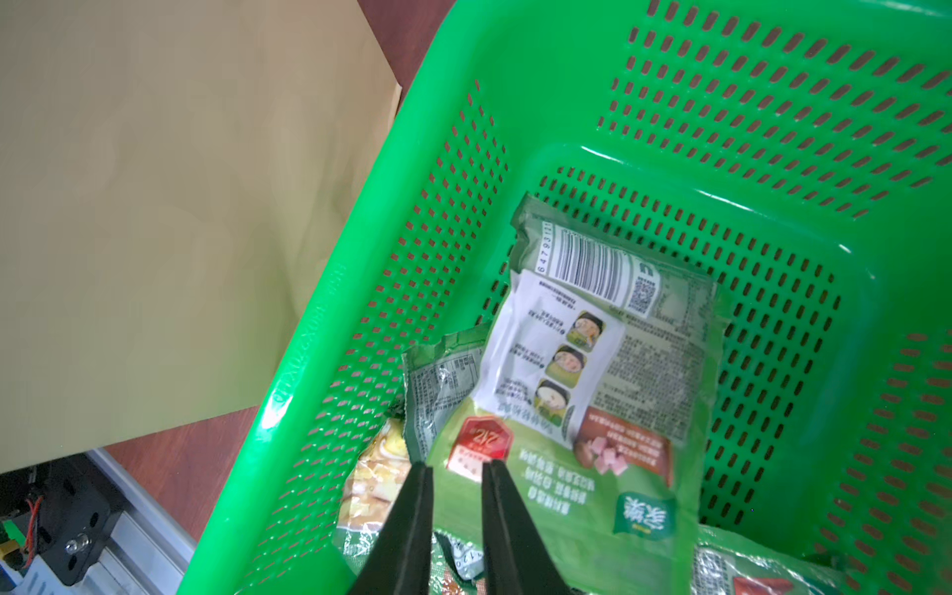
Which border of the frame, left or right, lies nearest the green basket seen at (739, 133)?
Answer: right
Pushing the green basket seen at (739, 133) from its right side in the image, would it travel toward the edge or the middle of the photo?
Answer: the middle
